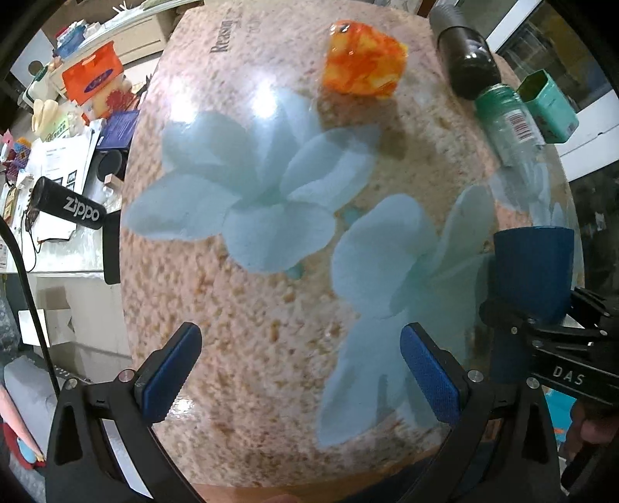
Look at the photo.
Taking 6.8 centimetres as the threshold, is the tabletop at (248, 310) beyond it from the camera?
yes
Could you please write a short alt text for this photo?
An open gripper with blue pads hovers over a speckled table decorated with large flowers, with a few objects near its edges.
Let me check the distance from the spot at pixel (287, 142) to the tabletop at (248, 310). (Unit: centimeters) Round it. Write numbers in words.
twelve centimetres
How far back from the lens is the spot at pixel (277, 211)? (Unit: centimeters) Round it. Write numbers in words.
fifteen centimetres
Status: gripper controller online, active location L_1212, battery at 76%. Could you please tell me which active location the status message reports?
L_1212
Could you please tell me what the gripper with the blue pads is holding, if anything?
Nothing; its jaws are open.
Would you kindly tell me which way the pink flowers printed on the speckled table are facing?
The printed flowers are pale blue, not pink.
